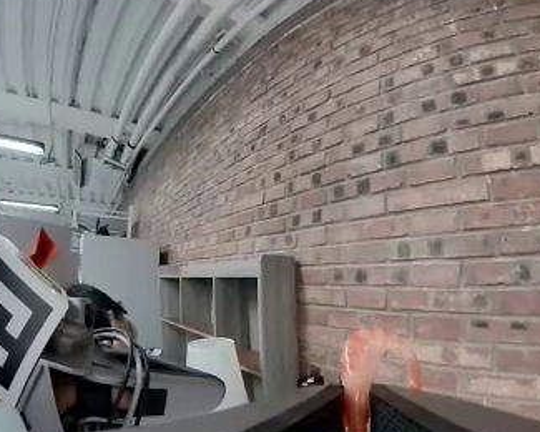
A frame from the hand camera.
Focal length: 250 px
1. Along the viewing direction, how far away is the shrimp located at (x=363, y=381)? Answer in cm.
About 9.4 centimetres from the camera.
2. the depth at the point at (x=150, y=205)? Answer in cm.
Around 248.5 centimetres.
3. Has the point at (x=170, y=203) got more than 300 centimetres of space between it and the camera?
No.
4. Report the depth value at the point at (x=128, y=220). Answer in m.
It's about 2.871 metres away.
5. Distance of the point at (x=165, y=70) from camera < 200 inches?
Yes.
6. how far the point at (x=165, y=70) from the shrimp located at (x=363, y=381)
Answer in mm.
Around 2337 millimetres, point to point.
